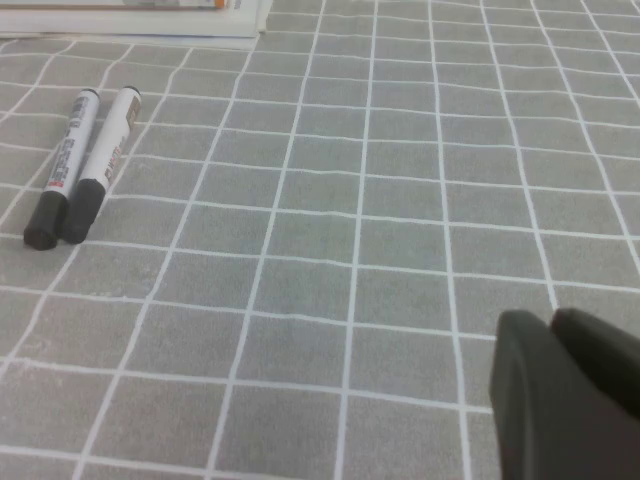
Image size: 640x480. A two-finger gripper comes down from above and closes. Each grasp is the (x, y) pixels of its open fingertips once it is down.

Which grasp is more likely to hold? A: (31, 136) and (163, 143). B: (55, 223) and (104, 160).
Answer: A

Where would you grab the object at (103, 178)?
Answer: [[42, 162], [136, 161]]

